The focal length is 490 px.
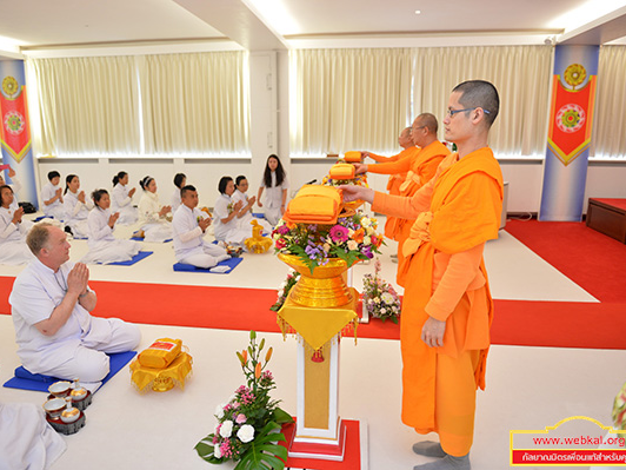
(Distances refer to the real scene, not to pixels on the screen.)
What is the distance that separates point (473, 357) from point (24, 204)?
33.8 feet

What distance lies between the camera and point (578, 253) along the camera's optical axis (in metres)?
6.89

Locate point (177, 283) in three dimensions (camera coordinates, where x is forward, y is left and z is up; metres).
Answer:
(5.44, 1.52, -0.54)

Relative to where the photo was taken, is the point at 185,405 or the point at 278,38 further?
the point at 278,38

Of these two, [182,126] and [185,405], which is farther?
[182,126]

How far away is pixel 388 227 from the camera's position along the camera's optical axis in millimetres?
4693

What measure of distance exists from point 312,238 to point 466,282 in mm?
702

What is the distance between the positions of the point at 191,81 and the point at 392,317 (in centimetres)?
744

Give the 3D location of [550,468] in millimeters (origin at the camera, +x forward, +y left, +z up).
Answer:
(2628, -1256, -1235)

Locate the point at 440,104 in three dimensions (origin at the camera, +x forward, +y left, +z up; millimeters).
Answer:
(9325, -2412, 2471)

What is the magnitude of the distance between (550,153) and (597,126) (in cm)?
104

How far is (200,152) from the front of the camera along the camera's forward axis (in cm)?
1020

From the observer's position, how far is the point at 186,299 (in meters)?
4.90

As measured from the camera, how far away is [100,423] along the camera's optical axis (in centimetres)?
283

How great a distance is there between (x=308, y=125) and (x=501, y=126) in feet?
11.9

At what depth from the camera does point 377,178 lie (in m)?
9.12

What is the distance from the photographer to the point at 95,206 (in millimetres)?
6449

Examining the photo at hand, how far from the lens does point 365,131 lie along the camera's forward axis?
9.56m

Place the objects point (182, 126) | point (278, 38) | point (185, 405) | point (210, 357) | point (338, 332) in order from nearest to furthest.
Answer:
1. point (338, 332)
2. point (185, 405)
3. point (210, 357)
4. point (278, 38)
5. point (182, 126)

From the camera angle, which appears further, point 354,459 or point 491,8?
point 491,8

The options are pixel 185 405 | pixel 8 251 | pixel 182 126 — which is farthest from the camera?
pixel 182 126

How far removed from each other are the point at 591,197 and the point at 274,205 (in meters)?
5.87

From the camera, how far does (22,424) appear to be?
8.04 ft
